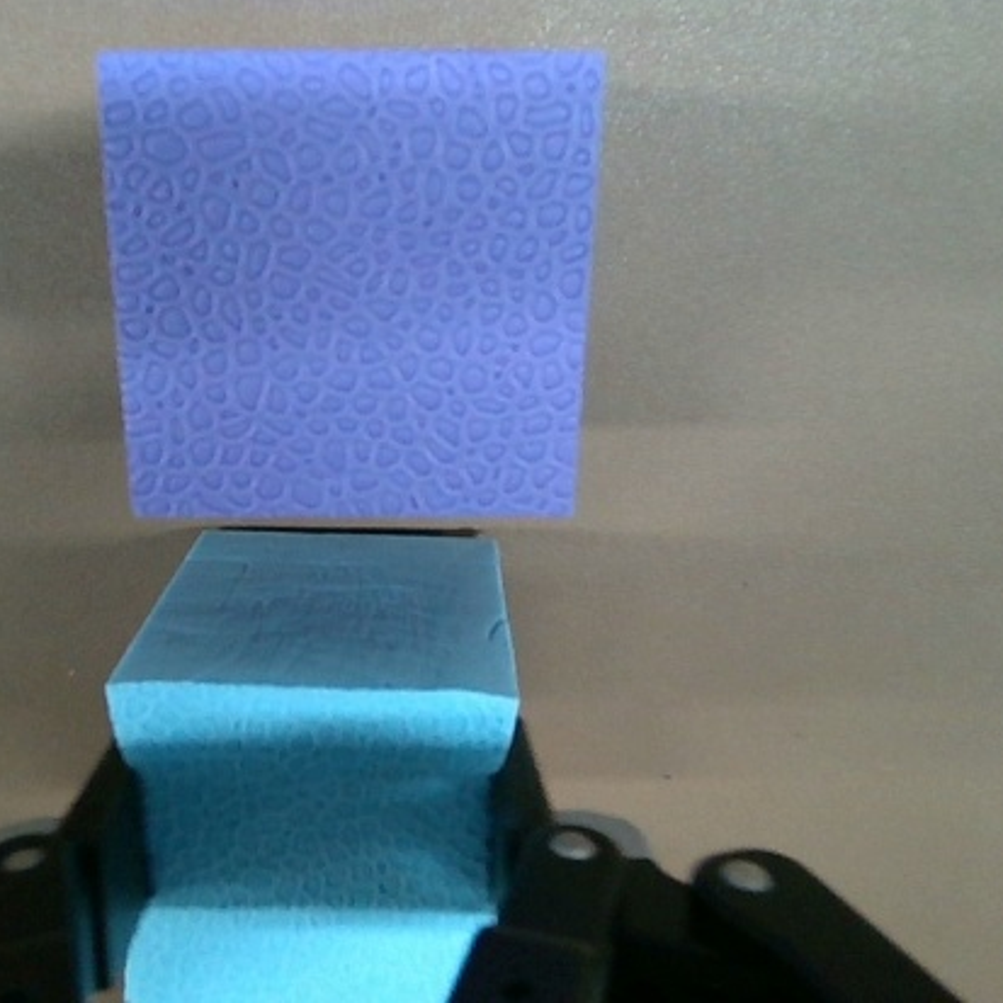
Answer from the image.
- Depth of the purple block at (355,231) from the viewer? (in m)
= 0.111
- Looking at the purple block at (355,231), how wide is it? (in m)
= 0.057
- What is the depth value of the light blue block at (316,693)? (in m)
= 0.139
